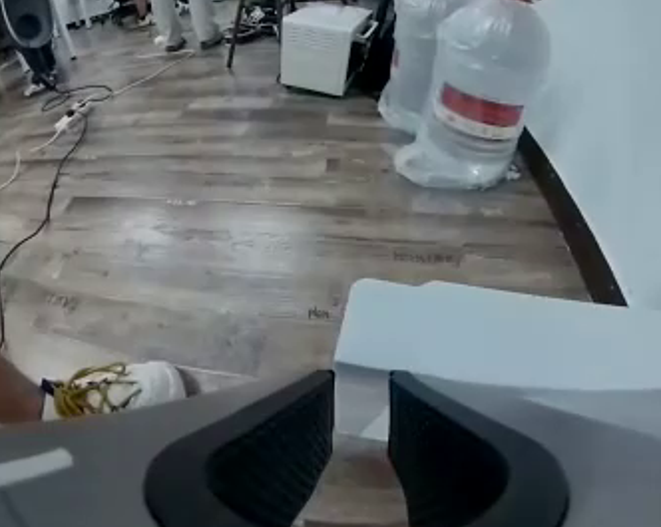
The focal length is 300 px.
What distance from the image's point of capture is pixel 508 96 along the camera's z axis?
1.644 feet

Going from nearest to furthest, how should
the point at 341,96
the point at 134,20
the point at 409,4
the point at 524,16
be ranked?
the point at 524,16 < the point at 409,4 < the point at 341,96 < the point at 134,20

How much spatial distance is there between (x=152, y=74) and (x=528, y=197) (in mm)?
1745

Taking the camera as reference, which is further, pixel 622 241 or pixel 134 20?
pixel 134 20

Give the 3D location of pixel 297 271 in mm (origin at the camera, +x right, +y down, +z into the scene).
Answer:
(-64, 16, 583)

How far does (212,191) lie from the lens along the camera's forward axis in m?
0.718

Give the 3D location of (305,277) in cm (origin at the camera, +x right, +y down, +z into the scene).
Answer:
(-4.8, 2.7, 57.5)

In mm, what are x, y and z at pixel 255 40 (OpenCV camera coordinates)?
(-472, -1308, 1482)

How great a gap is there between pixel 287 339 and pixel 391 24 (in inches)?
44.35

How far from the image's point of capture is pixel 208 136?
0.871 meters

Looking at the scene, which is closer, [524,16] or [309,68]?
[524,16]

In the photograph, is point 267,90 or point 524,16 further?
point 267,90

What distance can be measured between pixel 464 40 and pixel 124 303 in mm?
864

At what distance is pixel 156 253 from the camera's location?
24.05 inches

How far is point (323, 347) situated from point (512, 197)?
0.613m

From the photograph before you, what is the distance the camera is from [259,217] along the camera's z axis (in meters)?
0.665

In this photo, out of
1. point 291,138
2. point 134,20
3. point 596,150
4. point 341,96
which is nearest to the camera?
point 596,150

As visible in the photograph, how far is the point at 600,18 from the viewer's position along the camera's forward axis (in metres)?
0.379

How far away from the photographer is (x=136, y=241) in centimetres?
63.0

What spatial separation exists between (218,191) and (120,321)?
372 millimetres

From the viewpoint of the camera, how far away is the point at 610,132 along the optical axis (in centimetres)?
43.7

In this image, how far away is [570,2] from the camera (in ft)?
1.486

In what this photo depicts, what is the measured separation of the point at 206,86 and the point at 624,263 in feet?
4.931
